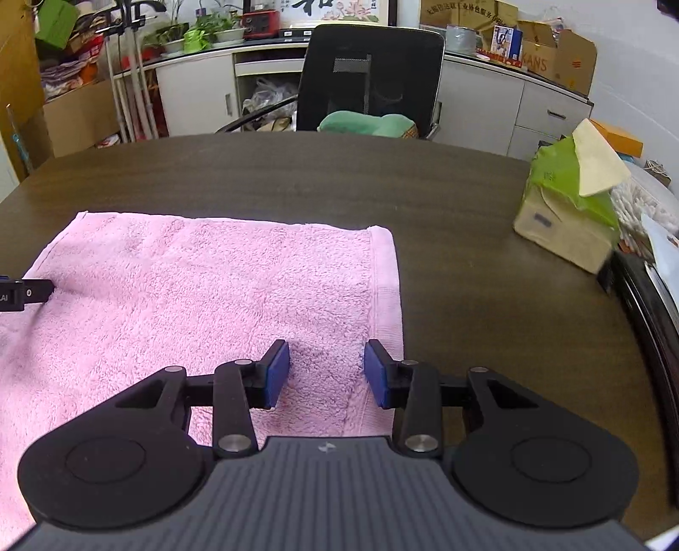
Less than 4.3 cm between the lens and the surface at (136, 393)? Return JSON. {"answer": false}
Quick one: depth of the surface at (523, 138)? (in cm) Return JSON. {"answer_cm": 117.7}
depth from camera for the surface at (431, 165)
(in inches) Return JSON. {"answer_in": 13.1}
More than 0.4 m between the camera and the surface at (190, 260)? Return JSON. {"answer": false}
